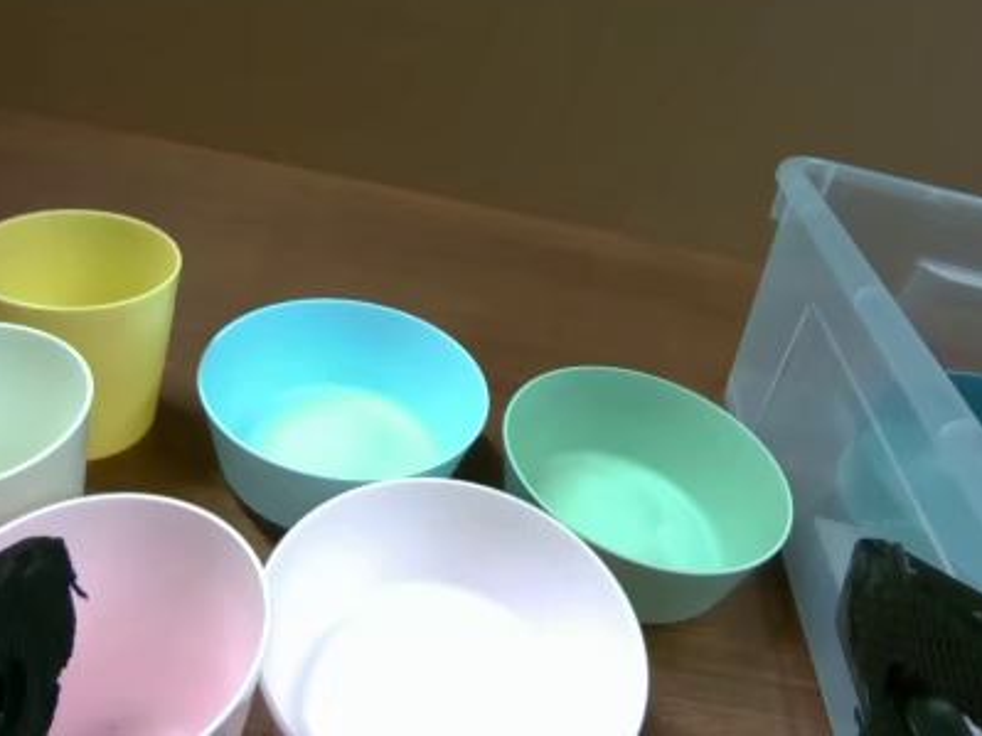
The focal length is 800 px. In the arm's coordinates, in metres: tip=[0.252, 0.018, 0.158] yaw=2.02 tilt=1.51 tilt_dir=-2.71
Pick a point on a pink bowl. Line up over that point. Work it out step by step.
Pink bowl: at (173, 614)
Going straight down, the gripper lands: below the picture
Offset right in the picture ≈ -0.056 m
Offset up in the picture ≈ 0.080 m
Picture right, in the arm's axes = (cos(yaw), sin(yaw)) = (cos(2.02), sin(2.02)) = (-0.434, 0.901)
Picture up, in the arm's axes = (-sin(yaw), cos(yaw)) = (-0.901, -0.434)
Move = offset right × picture right + offset up × picture up = -0.056 × (-0.434, 0.901) + 0.080 × (-0.901, -0.434) = (-0.048, -0.085) m
Target = tip + move = (0.252, 0.018) + (-0.048, -0.085) = (0.204, -0.067) m
Length of the move = √((-0.048)² + (-0.085)²) = 0.098 m
Already lined up (within 0.02 m)? 0.098 ≥ 0.02, so no
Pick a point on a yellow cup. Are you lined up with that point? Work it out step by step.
Yellow cup: at (70, 269)
Going straight down, the gripper lands: below the picture
Offset right in the picture ≈ -0.145 m
Offset up in the picture ≈ 0.229 m
Picture right, in the arm's axes = (cos(yaw), sin(yaw)) = (cos(2.02), sin(2.02)) = (-0.434, 0.901)
Picture up, in the arm's axes = (-sin(yaw), cos(yaw)) = (-0.901, -0.434)
Move = offset right × picture right + offset up × picture up = -0.145 × (-0.434, 0.901) + 0.229 × (-0.901, -0.434) = (-0.143, -0.230) m
Target = tip + move = (0.252, 0.018) + (-0.143, -0.230) = (0.109, -0.212) m
Length of the move = √((-0.143)² + (-0.230)²) = 0.271 m
Lined up (within 0.02 m)? 0.271 ≥ 0.02, so no
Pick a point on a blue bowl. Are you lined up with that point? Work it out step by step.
Blue bowl: at (343, 390)
Going straight down, the gripper lands: below the picture
Offset right in the picture ≈ -0.025 m
Offset up in the picture ≈ 0.247 m
Picture right, in the arm's axes = (cos(yaw), sin(yaw)) = (cos(2.02), sin(2.02)) = (-0.434, 0.901)
Picture up, in the arm's axes = (-sin(yaw), cos(yaw)) = (-0.901, -0.434)
Move = offset right × picture right + offset up × picture up = -0.025 × (-0.434, 0.901) + 0.247 × (-0.901, -0.434) = (-0.212, -0.130) m
Target = tip + move = (0.252, 0.018) + (-0.212, -0.130) = (0.040, -0.112) m
Length of the move = √((-0.212)² + (-0.130)²) = 0.249 m
Lined up (within 0.02 m)? 0.249 ≥ 0.02, so no
